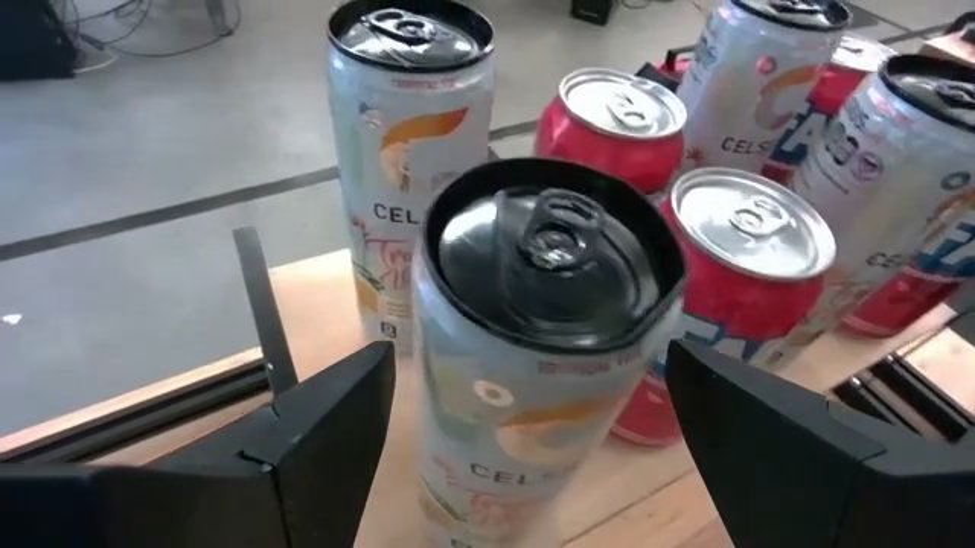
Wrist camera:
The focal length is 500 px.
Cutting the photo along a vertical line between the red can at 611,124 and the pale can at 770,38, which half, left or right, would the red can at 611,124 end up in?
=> left
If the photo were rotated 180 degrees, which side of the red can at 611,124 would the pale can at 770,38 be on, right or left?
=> left
